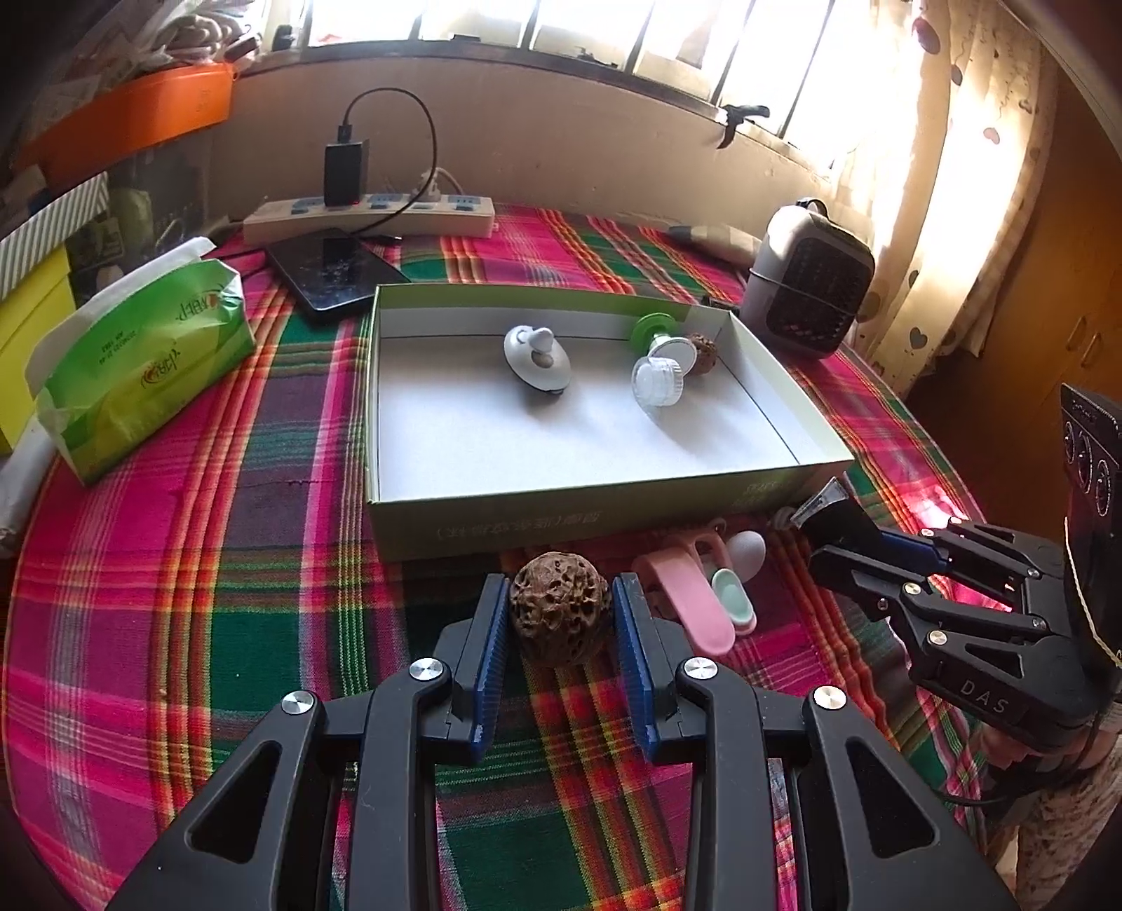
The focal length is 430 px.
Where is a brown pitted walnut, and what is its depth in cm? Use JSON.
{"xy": [559, 596], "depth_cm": 10.4}
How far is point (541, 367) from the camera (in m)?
0.211
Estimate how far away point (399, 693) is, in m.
0.068
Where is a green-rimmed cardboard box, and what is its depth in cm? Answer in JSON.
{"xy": [477, 460], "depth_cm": 18.5}
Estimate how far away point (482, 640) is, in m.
0.087
